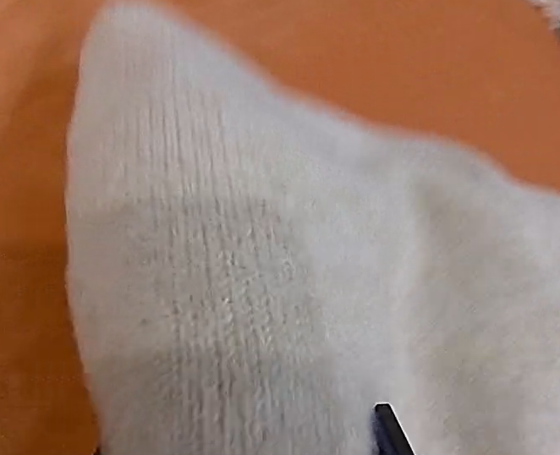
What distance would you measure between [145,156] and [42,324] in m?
0.095

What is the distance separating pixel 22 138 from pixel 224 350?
0.161 metres

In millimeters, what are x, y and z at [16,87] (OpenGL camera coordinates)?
(-120, 68, -214)

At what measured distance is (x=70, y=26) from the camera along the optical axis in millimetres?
249

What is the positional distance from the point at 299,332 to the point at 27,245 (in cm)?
13.0

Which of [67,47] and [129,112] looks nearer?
[129,112]

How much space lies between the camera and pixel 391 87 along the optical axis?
16.05 inches

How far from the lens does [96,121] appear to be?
128 mm

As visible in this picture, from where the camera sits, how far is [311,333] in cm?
10.9

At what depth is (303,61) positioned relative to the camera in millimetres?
352

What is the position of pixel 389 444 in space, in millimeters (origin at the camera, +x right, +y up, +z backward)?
(23, -44, -99)

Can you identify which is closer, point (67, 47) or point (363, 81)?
point (67, 47)

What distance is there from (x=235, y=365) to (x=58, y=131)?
0.549 ft

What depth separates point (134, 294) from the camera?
0.102m

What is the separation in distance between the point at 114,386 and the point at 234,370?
0.024 metres

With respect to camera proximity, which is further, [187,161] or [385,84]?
[385,84]

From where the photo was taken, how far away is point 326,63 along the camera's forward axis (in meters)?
0.367

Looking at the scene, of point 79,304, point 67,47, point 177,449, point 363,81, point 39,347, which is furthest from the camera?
point 363,81

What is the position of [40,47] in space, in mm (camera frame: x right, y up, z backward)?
(-117, 93, -232)

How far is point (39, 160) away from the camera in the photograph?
0.206m

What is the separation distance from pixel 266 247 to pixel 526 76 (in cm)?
73.3

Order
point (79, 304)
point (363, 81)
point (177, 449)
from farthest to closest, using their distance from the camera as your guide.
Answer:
point (363, 81) > point (79, 304) > point (177, 449)

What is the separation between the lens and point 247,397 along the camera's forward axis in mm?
93
